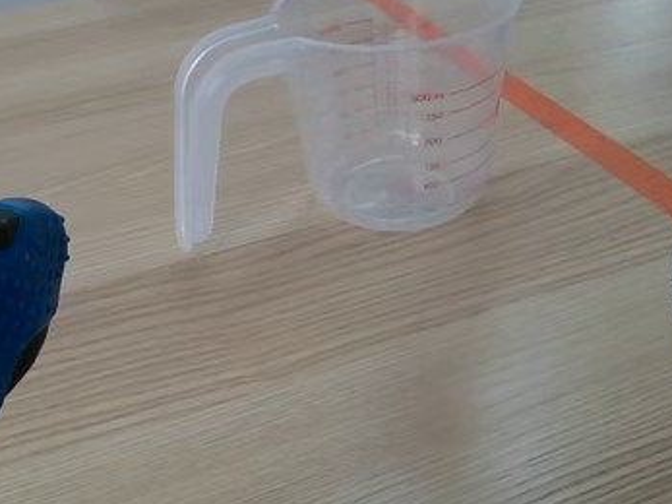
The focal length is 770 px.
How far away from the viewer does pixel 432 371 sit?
0.823 feet

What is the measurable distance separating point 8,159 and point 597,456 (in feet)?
1.025

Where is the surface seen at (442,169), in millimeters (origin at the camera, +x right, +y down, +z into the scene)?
(41, -32, 295)

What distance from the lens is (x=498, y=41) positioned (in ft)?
0.881

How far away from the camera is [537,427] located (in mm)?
231

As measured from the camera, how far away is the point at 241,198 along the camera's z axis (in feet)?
1.119

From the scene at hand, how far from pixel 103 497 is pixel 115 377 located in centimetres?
4.9

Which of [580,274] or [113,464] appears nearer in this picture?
[113,464]

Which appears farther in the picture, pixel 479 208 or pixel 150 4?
pixel 150 4

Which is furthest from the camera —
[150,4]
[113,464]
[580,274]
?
[150,4]

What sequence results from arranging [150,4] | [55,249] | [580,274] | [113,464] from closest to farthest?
[55,249], [113,464], [580,274], [150,4]

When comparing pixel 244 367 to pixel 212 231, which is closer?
pixel 244 367

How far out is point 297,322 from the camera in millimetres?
273

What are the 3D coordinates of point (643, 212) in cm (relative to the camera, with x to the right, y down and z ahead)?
(12.6, -1.6, 31.7)

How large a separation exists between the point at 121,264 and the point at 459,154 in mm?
142

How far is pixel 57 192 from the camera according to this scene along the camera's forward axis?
355mm

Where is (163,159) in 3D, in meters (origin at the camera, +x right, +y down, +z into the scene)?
(-0.086, -0.046, 0.375)

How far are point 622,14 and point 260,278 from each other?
33.5 cm

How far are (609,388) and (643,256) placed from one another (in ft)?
0.241

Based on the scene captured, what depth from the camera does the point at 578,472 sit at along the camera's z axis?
217 mm

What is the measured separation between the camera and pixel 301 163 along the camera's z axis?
364mm

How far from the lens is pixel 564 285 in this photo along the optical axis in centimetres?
28.2

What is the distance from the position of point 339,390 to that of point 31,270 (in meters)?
0.159
